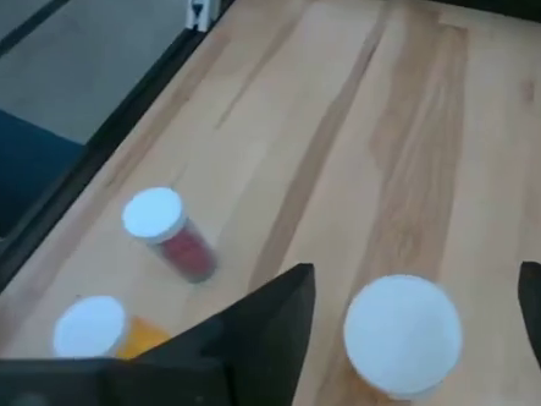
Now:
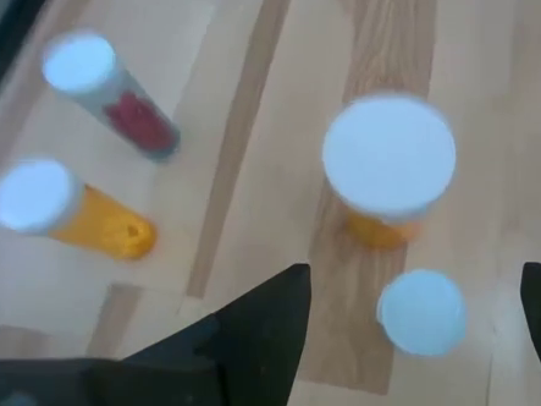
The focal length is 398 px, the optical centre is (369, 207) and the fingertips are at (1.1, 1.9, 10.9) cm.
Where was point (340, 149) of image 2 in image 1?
[360, 324]
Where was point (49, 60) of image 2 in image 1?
[128, 208]
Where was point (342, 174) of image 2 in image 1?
[360, 347]
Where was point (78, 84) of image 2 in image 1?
[149, 233]
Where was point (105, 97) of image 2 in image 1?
[166, 240]
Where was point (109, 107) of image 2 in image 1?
[167, 245]
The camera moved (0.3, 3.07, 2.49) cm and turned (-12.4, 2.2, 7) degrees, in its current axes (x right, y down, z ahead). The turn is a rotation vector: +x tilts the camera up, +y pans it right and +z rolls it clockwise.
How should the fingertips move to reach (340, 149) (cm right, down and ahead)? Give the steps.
Same point in image 1: (360, 324)
Lens distortion: small
Corrected for the turn = (360, 324) rotated by (12.4, -2.2, -7) degrees = (354, 236)
Parallax in y = 236 − 149 = 87 px
Pixels from centre = 236 − 207 = 29 px
Depth = (focal length × move down − pixels from centre × move ahead) / parallax = (398 × 3.07 − 29 × 2.49) / 87 = (1221.86 − 72.21) / 87 = 1149.65 / 87 = 13.2 cm
Right of the camera = (x − centre x) × depth / focal length = (340 − 369) × 13.2 / 398 = -1.0 cm
Down from the camera = (y − centre y) × depth / focal length = (149 − 207) × 13.2 / 398 = -1.9 cm
Offset = (right, down, depth) − fingertips = (-1.0, -1.9, 13.2) − (1.1, 1.9, 10.9) = (-2.1, -3.8, 2.3) cm
Between the fingers? no
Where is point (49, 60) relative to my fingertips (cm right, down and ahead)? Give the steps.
Same point in image 1: (128, 208)
Lens distortion: small
Corrected for the turn = (128, 208) rotated by (12.4, -2.2, -7) degrees = (99, 152)
Parallax in y = 152 − 60 = 92 px
Pixels from centre = 152 − 207 = -55 px
Depth = (focal length × move down − pixels from centre × move ahead) / parallax = (398 × 3.07 − (-55) × 2.49) / 92 = (1221.86 − (-136.95)) / 92 = 1358.81 / 92 = 14.8 cm
Right of the camera ≈ -12.1 cm
Down from the camera ≈ -5.5 cm
Offset = (right, down, depth) − fingertips = (-12.1, -5.5, 14.8) − (1.1, 1.9, 10.9) = (-13.2, -7.4, 3.9) cm
Between the fingers? no
